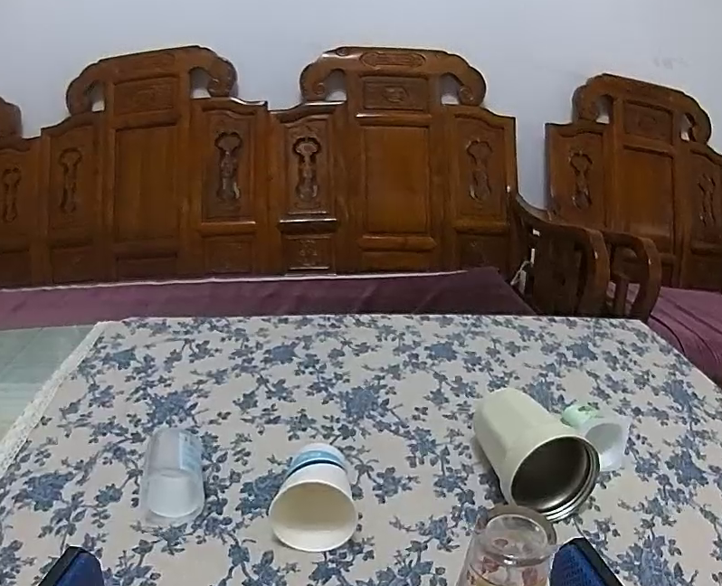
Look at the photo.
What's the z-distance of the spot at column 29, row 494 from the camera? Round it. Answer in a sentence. That's 45 cm.
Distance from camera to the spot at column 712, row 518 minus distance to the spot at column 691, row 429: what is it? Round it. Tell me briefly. Estimated -16 cm.
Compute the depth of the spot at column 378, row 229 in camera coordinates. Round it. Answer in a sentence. I'd say 155 cm.
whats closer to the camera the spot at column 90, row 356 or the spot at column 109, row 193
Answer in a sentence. That's the spot at column 90, row 356.
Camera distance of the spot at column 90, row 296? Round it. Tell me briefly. About 137 cm from the camera.
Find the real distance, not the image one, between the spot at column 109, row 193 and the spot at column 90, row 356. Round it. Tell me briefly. About 91 cm apart.
